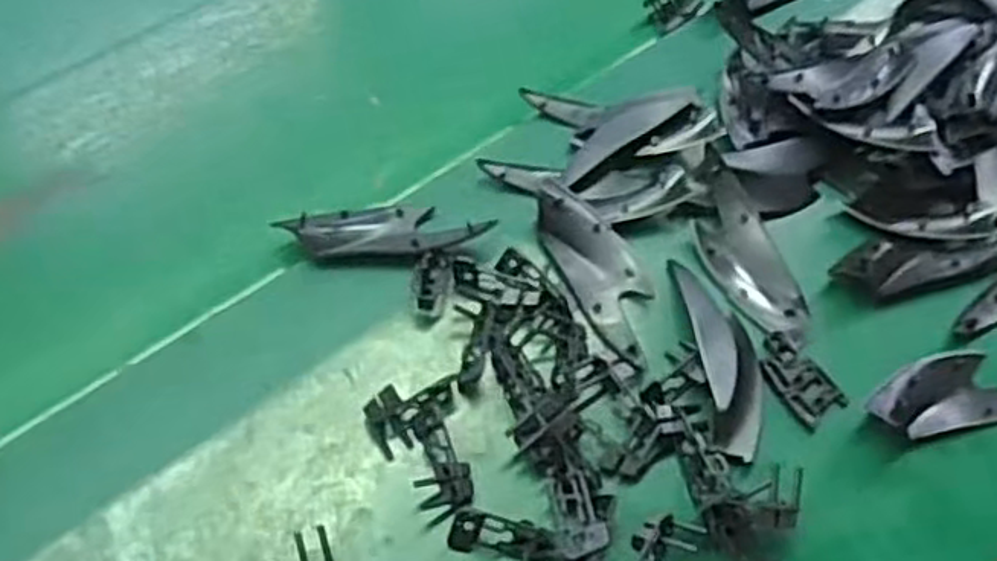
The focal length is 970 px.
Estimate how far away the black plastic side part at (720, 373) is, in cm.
43.9
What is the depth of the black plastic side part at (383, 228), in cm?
46.2
